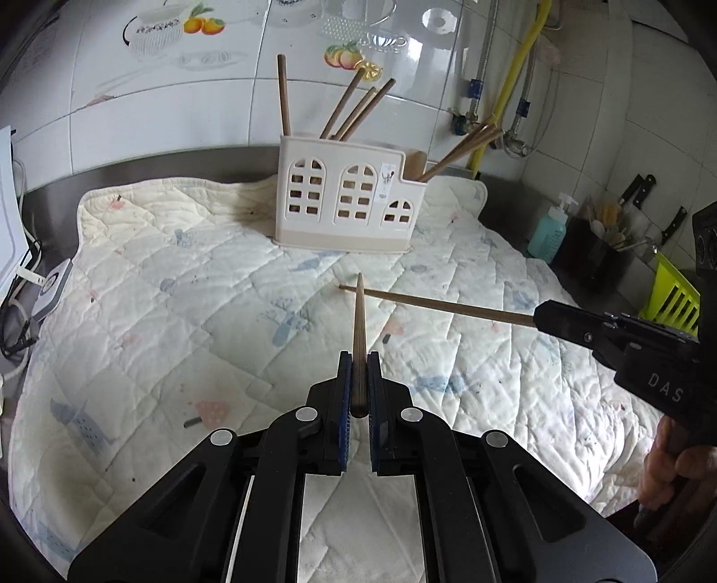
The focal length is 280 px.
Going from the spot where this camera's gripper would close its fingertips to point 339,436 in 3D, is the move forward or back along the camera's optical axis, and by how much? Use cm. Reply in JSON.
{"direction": "back", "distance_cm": 5.8}

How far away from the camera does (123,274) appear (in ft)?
0.791

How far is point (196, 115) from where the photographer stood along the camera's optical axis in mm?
292

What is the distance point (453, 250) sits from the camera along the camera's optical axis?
435 mm

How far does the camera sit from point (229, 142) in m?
0.343

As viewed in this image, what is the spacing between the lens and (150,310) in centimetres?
21.5

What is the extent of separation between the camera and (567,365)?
25.5 centimetres

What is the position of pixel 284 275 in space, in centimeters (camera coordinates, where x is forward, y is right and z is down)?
(29.9, -8.5, -1.6)

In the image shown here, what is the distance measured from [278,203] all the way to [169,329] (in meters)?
0.197

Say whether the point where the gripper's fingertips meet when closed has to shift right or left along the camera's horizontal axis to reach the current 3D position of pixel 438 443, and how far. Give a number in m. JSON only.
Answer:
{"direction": "right", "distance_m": 0.021}

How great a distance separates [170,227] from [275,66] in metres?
0.285

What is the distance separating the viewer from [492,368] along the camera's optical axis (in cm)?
24.0

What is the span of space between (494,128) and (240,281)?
0.334 m

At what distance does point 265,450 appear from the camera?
0.205ft

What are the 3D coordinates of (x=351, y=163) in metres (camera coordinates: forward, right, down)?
(0.296, -0.011, -0.146)

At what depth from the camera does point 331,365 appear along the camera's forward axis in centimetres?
21.7

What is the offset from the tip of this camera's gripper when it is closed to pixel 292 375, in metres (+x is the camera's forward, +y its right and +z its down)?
(0.072, -0.053, 0.031)

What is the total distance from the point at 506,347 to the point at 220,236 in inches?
15.10

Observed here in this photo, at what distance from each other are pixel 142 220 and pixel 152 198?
1.50 inches

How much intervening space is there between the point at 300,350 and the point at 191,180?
299mm

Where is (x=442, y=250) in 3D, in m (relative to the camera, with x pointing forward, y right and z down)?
(0.421, 0.128, -0.062)

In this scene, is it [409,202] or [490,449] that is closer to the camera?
[490,449]

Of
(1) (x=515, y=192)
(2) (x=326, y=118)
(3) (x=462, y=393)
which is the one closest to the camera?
(3) (x=462, y=393)

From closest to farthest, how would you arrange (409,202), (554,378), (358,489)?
(358,489) < (554,378) < (409,202)

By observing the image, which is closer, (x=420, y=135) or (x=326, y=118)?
(x=326, y=118)

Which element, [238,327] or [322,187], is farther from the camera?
[322,187]

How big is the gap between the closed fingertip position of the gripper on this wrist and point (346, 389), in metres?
0.035
